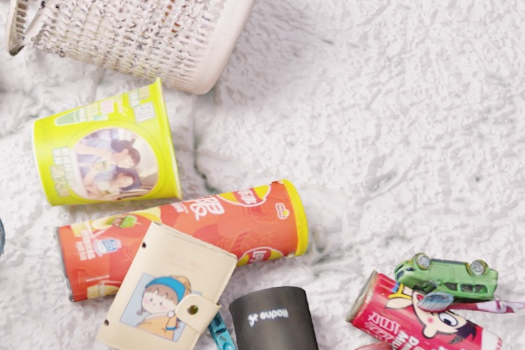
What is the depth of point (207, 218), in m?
0.69
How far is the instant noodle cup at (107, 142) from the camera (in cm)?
73.9
